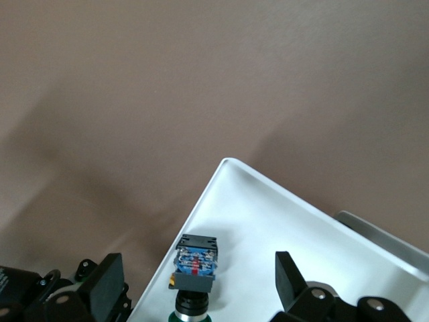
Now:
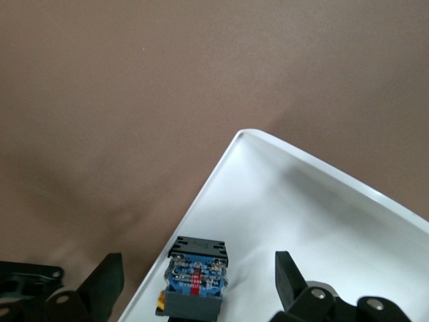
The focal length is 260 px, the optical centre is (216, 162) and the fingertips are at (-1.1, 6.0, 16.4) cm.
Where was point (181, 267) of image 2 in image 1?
[184, 256]
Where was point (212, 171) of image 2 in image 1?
[205, 187]
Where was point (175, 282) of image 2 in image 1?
[181, 266]
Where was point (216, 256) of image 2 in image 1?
[209, 248]
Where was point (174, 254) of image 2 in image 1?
[180, 247]
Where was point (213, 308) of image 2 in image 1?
[207, 284]
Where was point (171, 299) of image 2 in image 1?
[179, 278]
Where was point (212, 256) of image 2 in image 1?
[206, 248]
